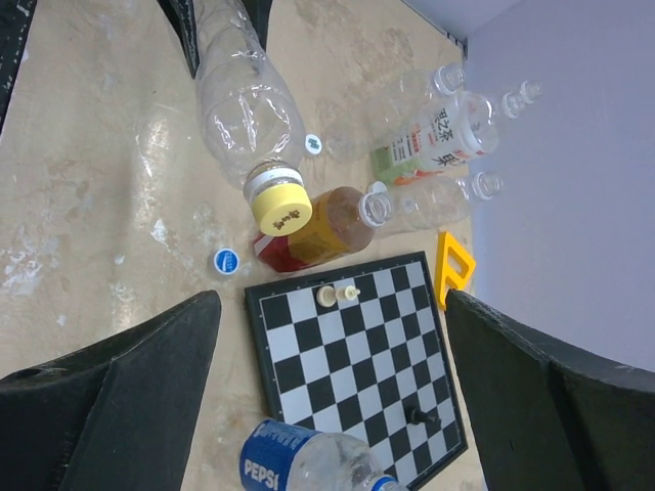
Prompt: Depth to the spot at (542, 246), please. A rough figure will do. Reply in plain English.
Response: From where the picture was taken, the spot at (542, 246) is about 693 mm away.

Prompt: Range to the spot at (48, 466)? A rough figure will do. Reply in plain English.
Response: The range from the camera to the spot at (48, 466) is 64 mm.

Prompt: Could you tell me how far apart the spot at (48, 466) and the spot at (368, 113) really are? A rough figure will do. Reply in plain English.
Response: The estimated distance from the spot at (368, 113) to the spot at (48, 466) is 492 mm.

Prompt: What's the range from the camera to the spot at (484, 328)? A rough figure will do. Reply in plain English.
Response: Looking through the camera, the spot at (484, 328) is about 110 mm away.

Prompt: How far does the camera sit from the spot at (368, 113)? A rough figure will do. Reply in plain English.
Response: In this image, the depth of the spot at (368, 113) is roughly 501 mm.

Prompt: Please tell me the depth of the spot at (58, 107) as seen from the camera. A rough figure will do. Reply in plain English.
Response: The camera sees the spot at (58, 107) at a depth of 372 mm.

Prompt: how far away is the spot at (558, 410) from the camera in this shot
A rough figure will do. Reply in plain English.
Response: Looking through the camera, the spot at (558, 410) is about 74 mm away.

